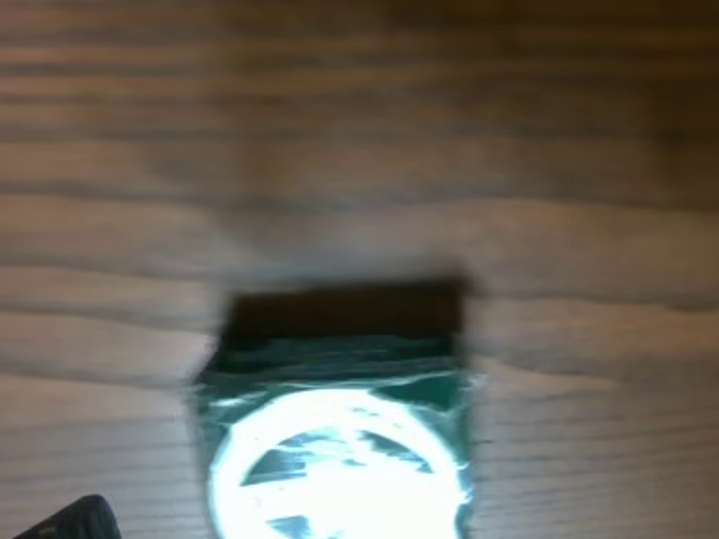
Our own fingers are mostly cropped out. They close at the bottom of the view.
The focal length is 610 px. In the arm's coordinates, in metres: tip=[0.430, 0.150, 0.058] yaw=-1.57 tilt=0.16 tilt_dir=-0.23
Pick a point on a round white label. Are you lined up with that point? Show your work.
Round white label: at (339, 472)
Spot straight below the gripper: (401, 415)
Offset right in the picture ≈ -0.014 m
Offset up in the picture ≈ -0.013 m
Picture right, in the arm's axes = (cos(yaw), sin(yaw)) = (cos(-1.57), sin(-1.57)) = (0.001, -1.000)
Picture up, in the arm's axes = (-sin(yaw), cos(yaw)) = (1.000, 0.001)
Move = offset right × picture right + offset up × picture up = -0.014 × (0.001, -1.000) + (-0.013) × (1.000, 0.001) = (-0.013, 0.014) m
Goal = tip + move = (0.430, 0.150) + (-0.013, 0.014) = (0.417, 0.164) m
Distance to move = √((-0.013)² + 0.014²) = 0.019 m
Lined up (within 0.02 m)? 0.019 < 0.02, so yes
